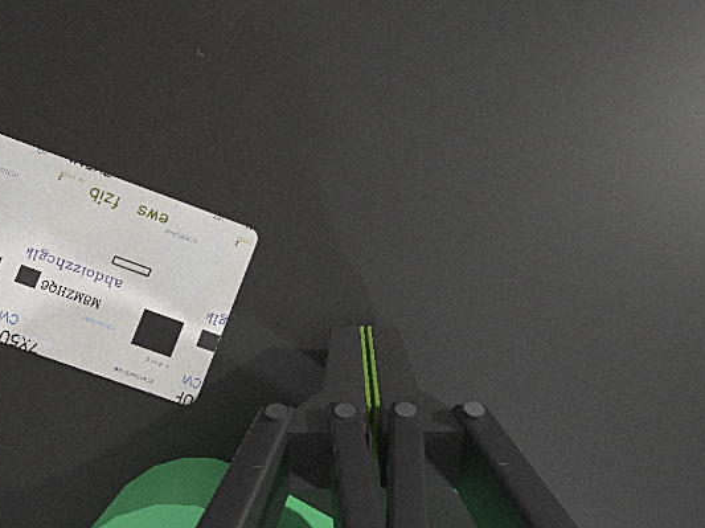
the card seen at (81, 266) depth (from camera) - 152 mm
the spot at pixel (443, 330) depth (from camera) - 166 mm
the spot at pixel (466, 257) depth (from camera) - 168 mm
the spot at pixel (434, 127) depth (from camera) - 169 mm
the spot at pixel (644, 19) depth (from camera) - 180 mm
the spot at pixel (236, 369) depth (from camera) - 157 mm
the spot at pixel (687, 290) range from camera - 177 mm
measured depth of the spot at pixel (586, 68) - 177 mm
